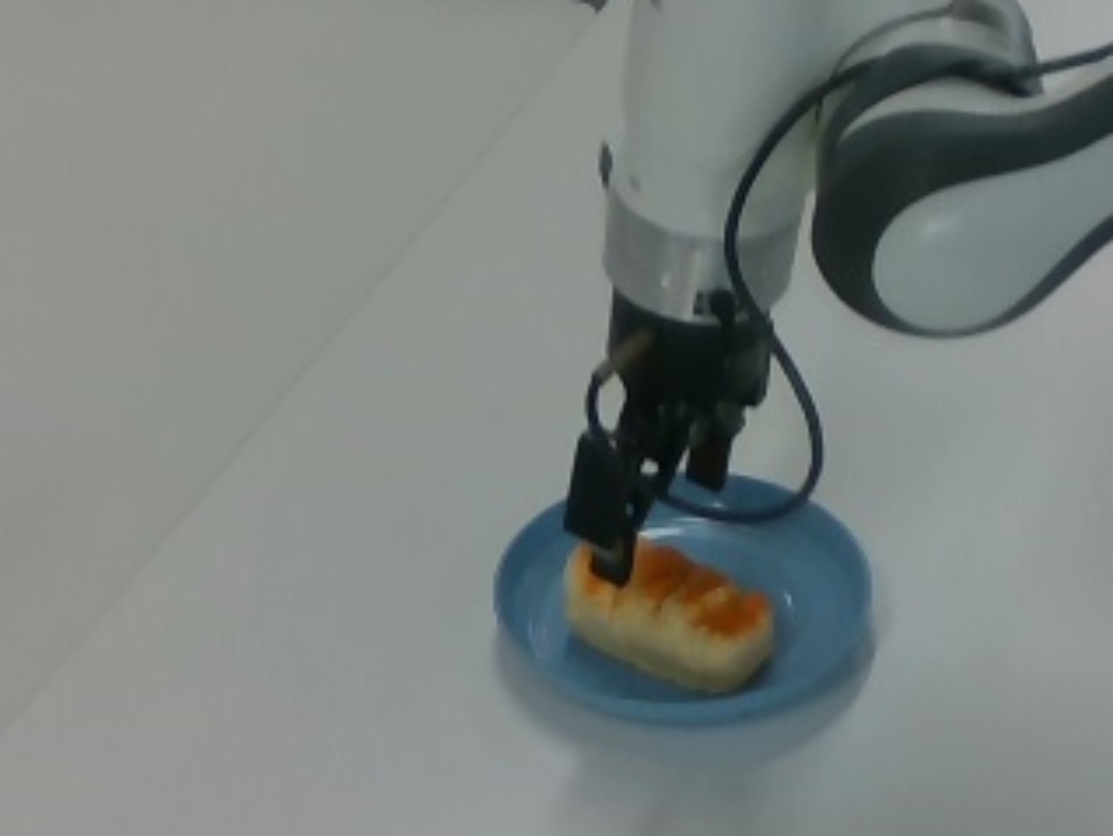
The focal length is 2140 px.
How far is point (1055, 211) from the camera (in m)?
0.80
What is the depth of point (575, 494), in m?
1.00
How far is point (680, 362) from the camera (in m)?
0.97
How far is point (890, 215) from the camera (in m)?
0.81
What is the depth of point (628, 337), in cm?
97.5
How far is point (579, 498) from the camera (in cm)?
100.1
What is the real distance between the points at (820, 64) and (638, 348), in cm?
16.5
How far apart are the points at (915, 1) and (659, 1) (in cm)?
10.4
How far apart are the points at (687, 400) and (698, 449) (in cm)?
12.6
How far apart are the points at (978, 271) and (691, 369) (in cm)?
18.9
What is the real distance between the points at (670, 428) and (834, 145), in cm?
20.1
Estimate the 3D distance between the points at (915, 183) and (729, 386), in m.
0.20
